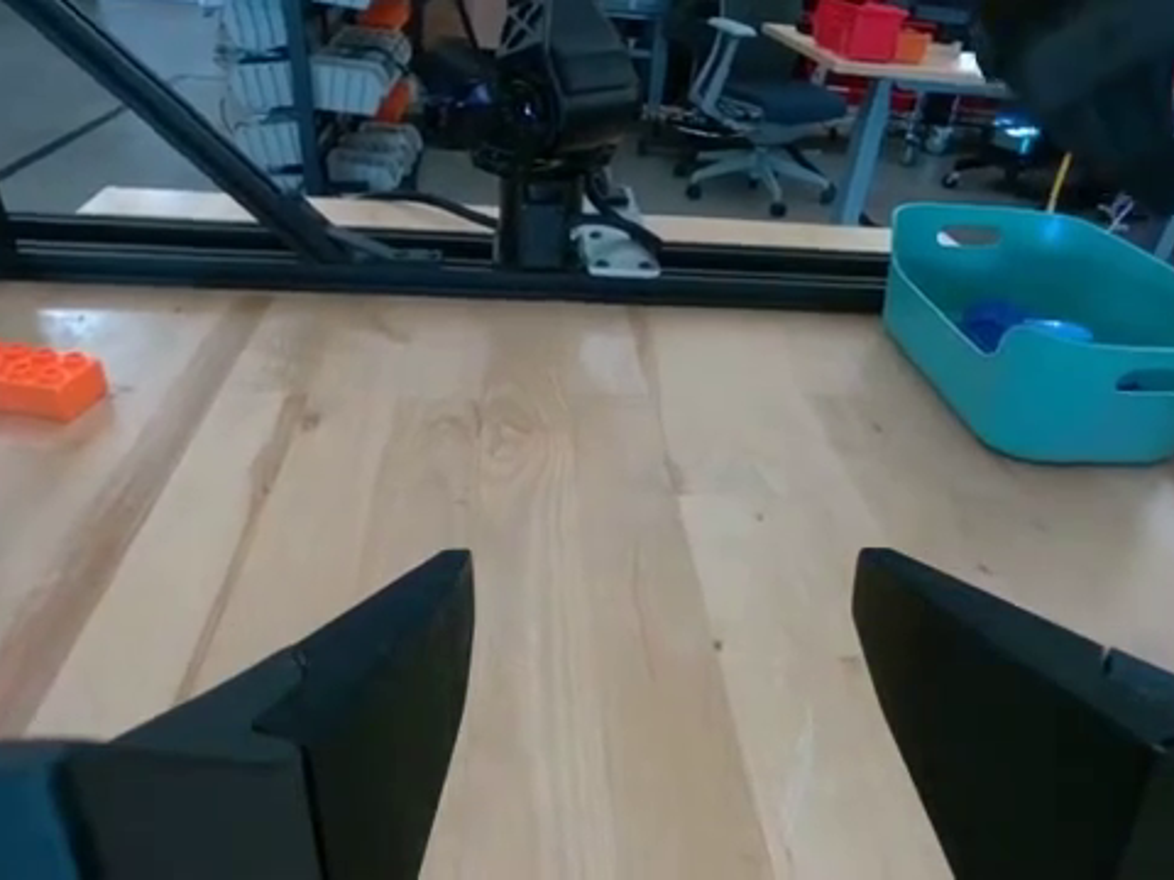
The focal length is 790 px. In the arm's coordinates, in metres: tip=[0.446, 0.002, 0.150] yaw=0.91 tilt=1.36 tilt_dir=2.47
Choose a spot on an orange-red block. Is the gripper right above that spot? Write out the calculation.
Orange-red block: at (6, 377)
Where the gripper would land: below the image
Error right in the image ≈ -0.284 m
Error up in the image ≈ 0.248 m
Image right, in the arm's axes = (cos(yaw), sin(yaw)) = (cos(0.91), sin(0.91)) = (0.614, 0.790)
Image up, in the arm's axes = (-sin(yaw), cos(yaw)) = (-0.790, 0.614)
Move = error right × image right + error up × image up = -0.284 × (0.614, 0.790) + 0.248 × (-0.790, 0.614) = (-0.370, -0.072) m
Target = tip + move = (0.446, 0.002) + (-0.370, -0.072) = (0.076, -0.070) m
Distance to move = √((-0.370)² + (-0.072)²) = 0.377 m
Lined up (within 0.02 m)? 0.377 ≥ 0.02, so no
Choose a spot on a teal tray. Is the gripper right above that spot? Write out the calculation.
Teal tray: at (1065, 402)
Where the gripper would land: below the image
Error right in the image ≈ 0.229 m
Error up in the image ≈ 0.256 m
Image right, in the arm's axes = (cos(yaw), sin(yaw)) = (cos(0.91), sin(0.91)) = (0.614, 0.790)
Image up, in the arm's axes = (-sin(yaw), cos(yaw)) = (-0.790, 0.614)
Move = error right × image right + error up × image up = 0.229 × (0.614, 0.790) + 0.256 × (-0.790, 0.614) = (-0.062, 0.338) m
Target = tip + move = (0.446, 0.002) + (-0.062, 0.338) = (0.384, 0.340) m
Distance to move = √((-0.062)² + 0.338²) = 0.344 m
Lined up (within 0.02 m)? 0.344 ≥ 0.02, so no
